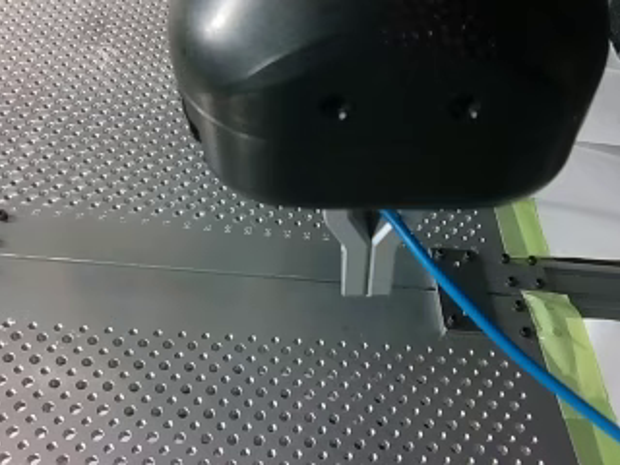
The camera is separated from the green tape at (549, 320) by 56.8 cm.
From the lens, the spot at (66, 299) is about 51.2 cm away.
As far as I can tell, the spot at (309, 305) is 54.3 cm from the camera.
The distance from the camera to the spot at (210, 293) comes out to 53.7 cm.
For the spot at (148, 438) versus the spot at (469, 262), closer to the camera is the spot at (148, 438).
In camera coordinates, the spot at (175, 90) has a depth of 71.9 cm.
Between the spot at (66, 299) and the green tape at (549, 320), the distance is 44.7 cm.
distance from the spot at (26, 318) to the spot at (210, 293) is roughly 15.1 cm
